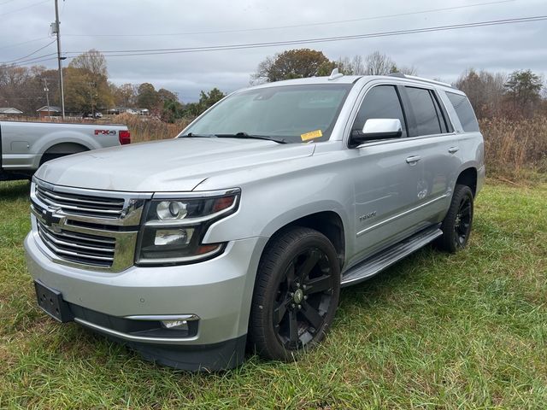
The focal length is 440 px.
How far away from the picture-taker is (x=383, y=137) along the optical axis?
311 centimetres

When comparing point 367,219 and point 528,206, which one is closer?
point 367,219

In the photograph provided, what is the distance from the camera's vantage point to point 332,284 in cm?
285

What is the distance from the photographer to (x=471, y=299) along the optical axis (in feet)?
11.7

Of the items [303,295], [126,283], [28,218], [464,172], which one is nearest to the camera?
[126,283]

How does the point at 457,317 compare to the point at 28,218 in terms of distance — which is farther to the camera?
the point at 28,218

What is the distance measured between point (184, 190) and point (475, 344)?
205cm

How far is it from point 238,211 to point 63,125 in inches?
234

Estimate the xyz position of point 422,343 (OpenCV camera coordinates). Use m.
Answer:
(0.95, 0.89, 2.83)

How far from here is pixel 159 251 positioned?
212 centimetres

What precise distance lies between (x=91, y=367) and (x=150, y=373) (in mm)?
361

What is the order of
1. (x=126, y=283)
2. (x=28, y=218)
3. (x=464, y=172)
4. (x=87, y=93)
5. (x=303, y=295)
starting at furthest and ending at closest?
(x=87, y=93) → (x=28, y=218) → (x=464, y=172) → (x=303, y=295) → (x=126, y=283)

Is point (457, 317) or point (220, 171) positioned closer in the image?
point (220, 171)

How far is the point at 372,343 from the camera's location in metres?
2.83

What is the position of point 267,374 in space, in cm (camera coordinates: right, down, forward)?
(-4, 93, 243)

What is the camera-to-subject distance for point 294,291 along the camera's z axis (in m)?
2.63

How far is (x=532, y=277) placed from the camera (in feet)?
13.3

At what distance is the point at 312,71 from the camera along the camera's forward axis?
168ft

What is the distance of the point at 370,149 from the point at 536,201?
6.20 m

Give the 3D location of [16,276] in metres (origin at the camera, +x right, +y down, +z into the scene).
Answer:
(-2.25, 0.62, 3.88)

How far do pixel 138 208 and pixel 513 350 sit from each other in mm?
2399

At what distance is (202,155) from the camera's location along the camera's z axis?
2.62 meters

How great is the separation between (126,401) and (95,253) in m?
0.78
